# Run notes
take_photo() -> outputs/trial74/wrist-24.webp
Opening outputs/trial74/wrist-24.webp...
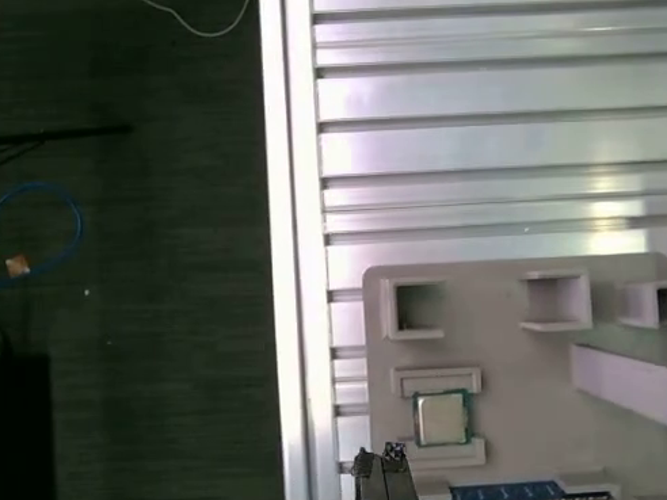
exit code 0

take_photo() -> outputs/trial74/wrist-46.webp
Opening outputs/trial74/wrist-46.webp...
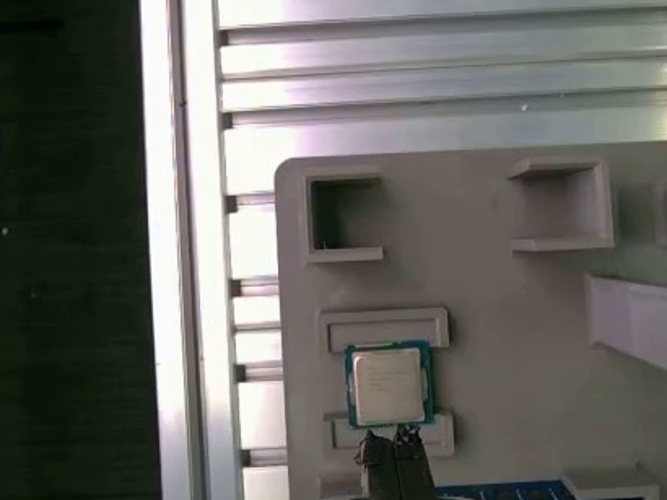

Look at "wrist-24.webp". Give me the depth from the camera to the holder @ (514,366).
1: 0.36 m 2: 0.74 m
1
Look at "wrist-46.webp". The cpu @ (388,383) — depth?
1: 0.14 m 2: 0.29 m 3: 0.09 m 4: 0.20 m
2
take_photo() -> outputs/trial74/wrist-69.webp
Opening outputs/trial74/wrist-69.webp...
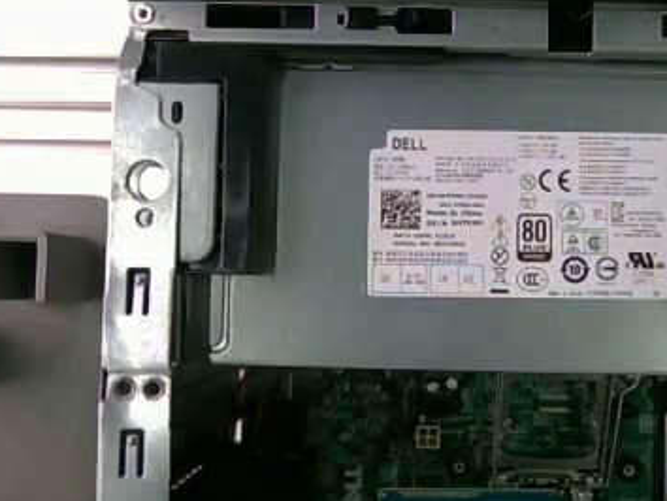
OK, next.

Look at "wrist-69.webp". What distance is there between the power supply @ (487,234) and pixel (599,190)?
0.03 m
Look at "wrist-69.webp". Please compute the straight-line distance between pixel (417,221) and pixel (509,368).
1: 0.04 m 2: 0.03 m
1
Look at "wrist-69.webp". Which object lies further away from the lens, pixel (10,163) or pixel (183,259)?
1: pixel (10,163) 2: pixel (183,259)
1
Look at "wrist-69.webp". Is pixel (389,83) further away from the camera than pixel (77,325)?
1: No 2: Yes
1
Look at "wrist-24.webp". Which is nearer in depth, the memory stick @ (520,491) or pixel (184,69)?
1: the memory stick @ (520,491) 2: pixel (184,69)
1
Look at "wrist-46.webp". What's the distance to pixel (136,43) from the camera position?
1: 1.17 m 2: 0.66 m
1
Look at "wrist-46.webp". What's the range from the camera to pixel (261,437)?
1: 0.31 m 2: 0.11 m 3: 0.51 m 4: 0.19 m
1
